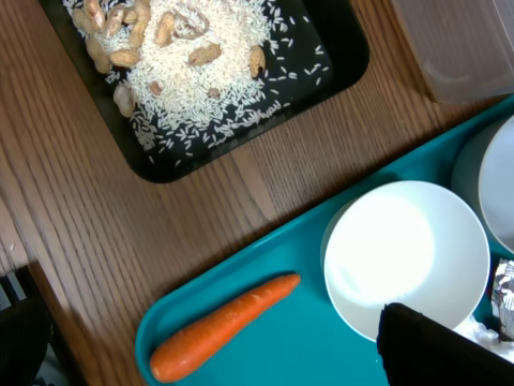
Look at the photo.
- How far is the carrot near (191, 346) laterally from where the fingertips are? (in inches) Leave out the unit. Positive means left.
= +0.7
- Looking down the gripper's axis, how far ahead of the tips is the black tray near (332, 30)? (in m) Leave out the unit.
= 0.218
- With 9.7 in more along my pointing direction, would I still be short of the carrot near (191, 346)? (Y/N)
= N
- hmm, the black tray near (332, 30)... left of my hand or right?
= right
